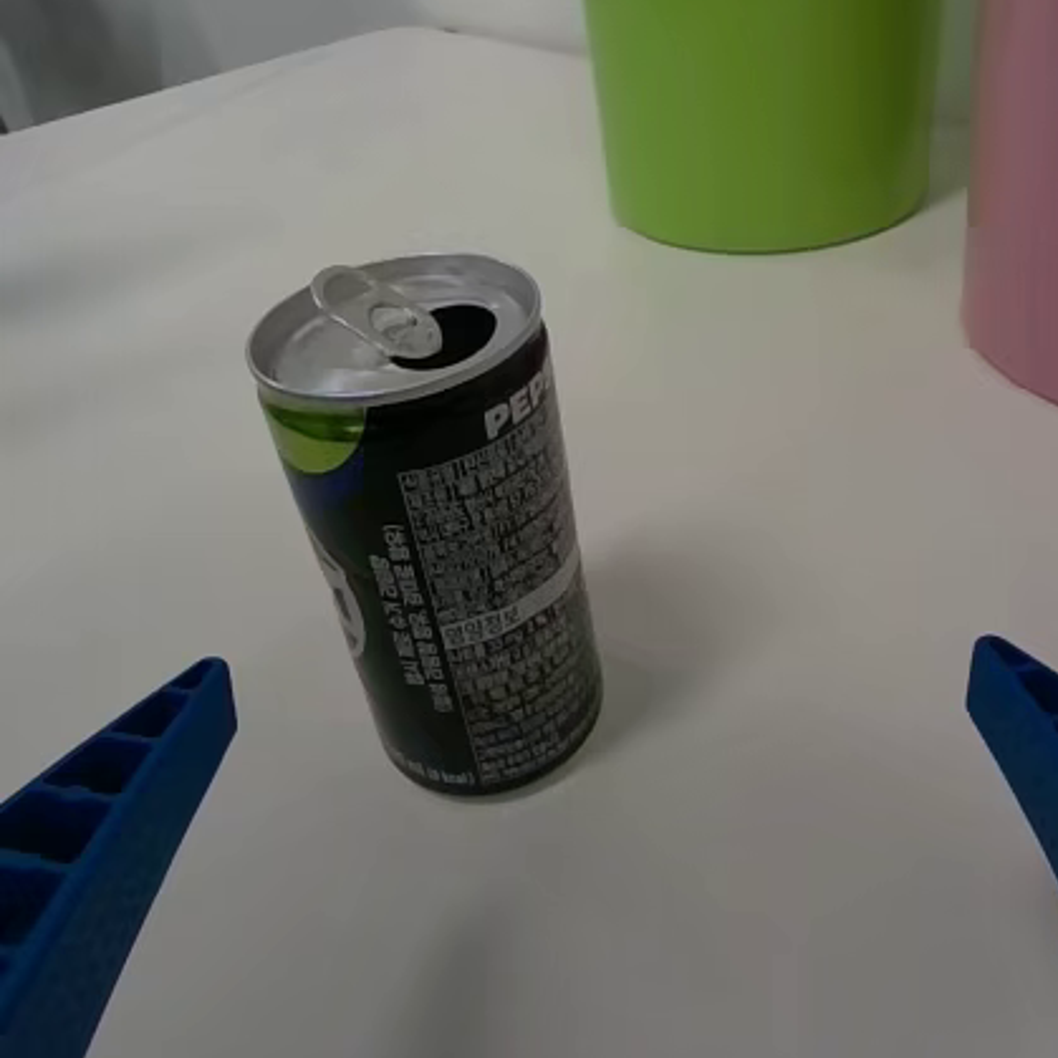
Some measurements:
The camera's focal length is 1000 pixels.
Operator: Do you know how wide the can near (448, 521) is?
A. 18 centimeters
B. 34 centimeters
C. 9 centimeters
D. 5 centimeters
Robot: D
Operator: How far away from the viewer does the can near (448, 521) sit?
A. 8 centimeters
B. 4 centimeters
C. 17 centimeters
D. 2 centimeters
Robot: C
